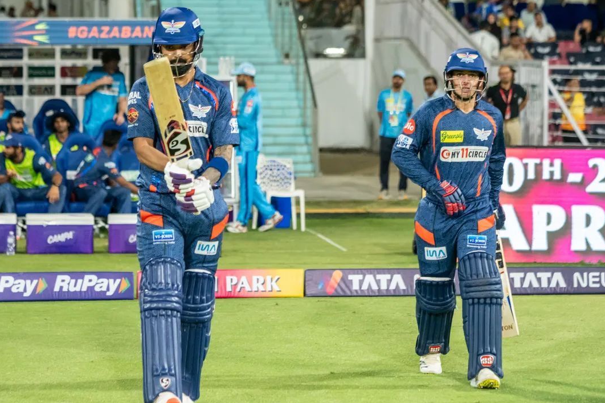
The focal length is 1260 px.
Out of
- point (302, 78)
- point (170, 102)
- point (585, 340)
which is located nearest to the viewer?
point (170, 102)

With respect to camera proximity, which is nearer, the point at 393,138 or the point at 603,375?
the point at 603,375

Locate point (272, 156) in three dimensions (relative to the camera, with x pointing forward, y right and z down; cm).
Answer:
(2403, -58, -85)

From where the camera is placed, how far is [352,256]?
14.4 metres

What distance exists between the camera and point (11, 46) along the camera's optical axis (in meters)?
18.6

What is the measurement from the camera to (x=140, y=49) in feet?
58.0

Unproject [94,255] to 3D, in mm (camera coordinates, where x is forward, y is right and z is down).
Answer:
(14726, -2420, 627)

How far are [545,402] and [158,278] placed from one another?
2.38 metres

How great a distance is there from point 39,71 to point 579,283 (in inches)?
408

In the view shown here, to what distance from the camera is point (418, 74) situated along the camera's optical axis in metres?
27.2

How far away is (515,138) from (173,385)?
1334 cm

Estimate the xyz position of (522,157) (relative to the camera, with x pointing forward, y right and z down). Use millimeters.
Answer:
(13398, 2326, -468)

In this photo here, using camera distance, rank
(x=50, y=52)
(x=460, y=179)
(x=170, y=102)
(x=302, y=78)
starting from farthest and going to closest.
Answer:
(x=302, y=78)
(x=50, y=52)
(x=460, y=179)
(x=170, y=102)

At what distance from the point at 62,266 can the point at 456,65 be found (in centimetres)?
693

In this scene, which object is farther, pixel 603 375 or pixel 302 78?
pixel 302 78

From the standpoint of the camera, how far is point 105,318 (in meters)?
10.4

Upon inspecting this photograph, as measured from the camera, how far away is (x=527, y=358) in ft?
28.3

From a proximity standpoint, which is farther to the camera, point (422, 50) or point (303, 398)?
point (422, 50)

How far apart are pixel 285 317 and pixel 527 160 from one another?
4148 millimetres

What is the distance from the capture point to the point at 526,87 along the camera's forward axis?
73.2ft

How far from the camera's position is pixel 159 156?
21.2 feet

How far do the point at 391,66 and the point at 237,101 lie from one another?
8.68 m

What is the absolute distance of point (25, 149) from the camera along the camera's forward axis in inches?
627
